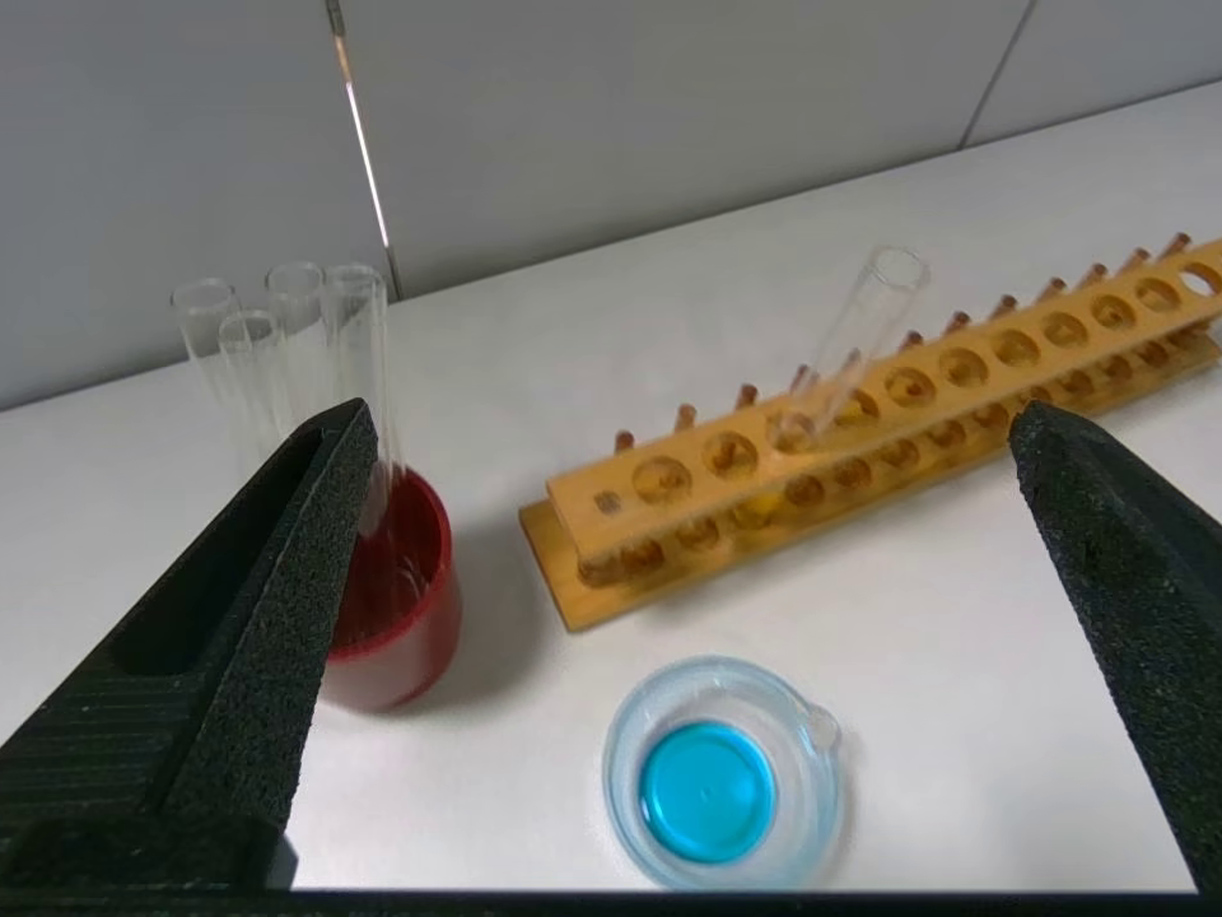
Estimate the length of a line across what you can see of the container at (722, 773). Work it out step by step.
Actual size ≈ 10.2 cm
Edge pixels: (603, 773), (840, 773)
Size in the image = 840 − 603 = 237 px
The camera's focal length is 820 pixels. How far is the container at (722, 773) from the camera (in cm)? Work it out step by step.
Depth = focal length × actual size / size in the image = 820 × 10.2 / 237 = 35.3 cm
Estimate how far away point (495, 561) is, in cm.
39.5
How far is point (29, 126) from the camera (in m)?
0.324
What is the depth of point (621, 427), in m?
0.439
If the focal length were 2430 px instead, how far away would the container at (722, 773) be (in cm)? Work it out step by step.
Depth = focal length × actual size / size in the image = 2430 × 10.2 / 237 = 104.6 cm
